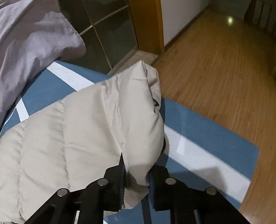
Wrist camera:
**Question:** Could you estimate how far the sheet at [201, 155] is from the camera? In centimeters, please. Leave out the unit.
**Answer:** 14.8

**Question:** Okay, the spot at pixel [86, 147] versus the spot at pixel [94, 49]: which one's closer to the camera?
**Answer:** spot at pixel [86, 147]

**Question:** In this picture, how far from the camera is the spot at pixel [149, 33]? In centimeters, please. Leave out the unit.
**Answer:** 110.9

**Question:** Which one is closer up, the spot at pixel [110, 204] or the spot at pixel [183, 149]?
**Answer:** spot at pixel [110, 204]

